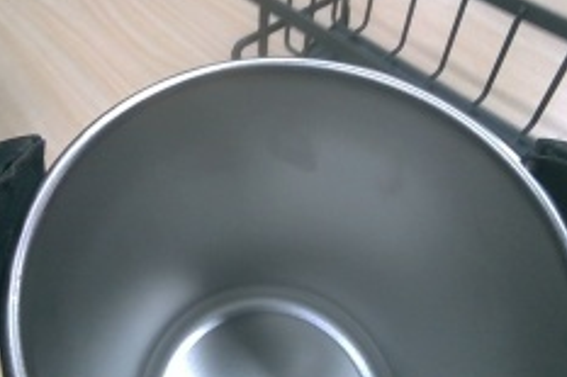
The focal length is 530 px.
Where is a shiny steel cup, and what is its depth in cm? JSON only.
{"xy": [295, 249], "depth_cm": 9.9}
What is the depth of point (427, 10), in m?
0.414
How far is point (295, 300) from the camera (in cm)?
10.1
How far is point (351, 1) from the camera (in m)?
0.425
